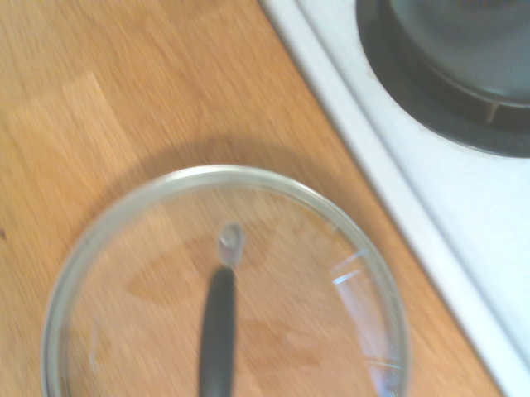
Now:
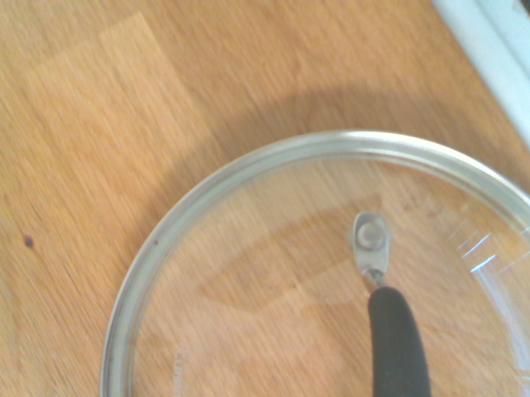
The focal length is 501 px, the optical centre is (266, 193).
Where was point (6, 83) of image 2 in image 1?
out of view
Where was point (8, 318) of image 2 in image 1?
out of view
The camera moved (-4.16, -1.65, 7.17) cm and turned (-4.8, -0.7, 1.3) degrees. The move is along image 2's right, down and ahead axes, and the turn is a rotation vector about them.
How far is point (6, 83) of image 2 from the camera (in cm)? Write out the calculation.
Same point in image 1: out of view, so can't triangulate
Depth ≈ 16.5 cm
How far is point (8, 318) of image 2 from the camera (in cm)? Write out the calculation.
Same point in image 1: out of view, so can't triangulate
Depth ≈ 15.8 cm
